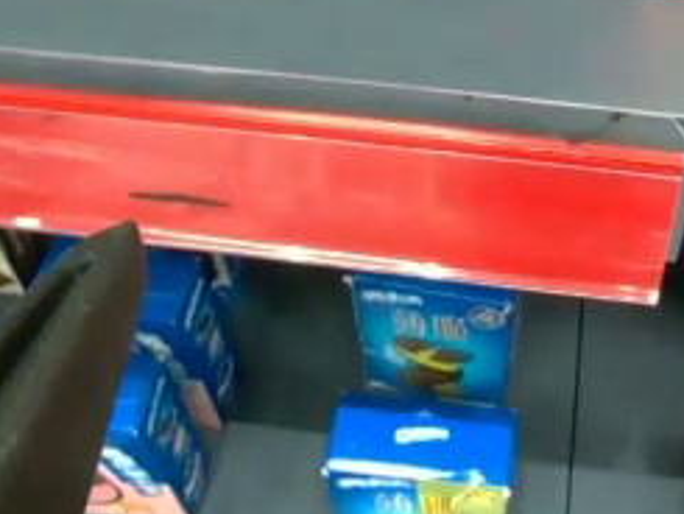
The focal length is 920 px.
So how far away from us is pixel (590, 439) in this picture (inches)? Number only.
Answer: 22.8
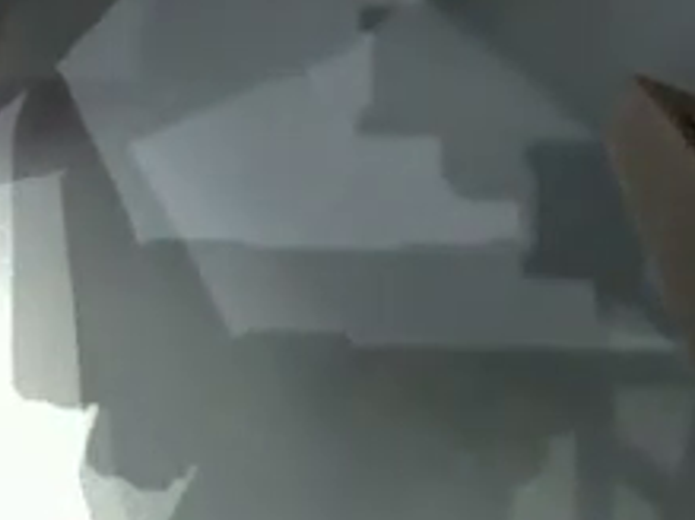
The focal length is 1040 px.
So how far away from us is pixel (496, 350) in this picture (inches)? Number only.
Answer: 8.2
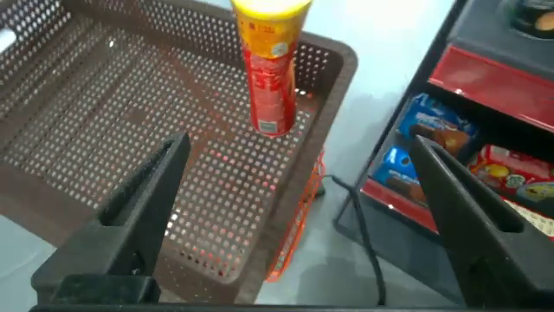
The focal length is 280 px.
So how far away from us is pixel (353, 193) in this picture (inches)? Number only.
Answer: 40.4
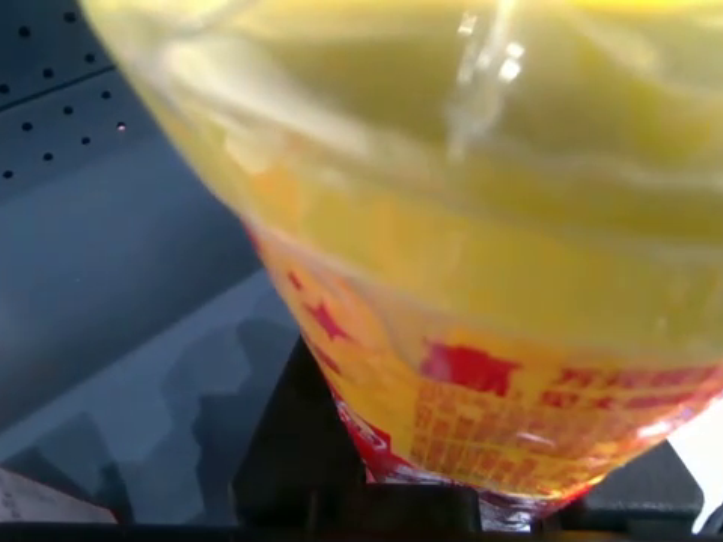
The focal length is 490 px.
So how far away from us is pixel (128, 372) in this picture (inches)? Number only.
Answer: 10.2
